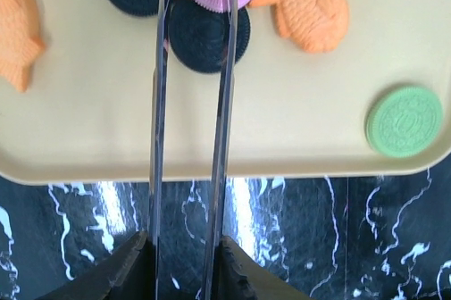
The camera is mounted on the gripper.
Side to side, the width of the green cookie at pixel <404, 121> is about 47 millimeters.
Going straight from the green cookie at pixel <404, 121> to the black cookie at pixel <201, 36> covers 137 millimeters.
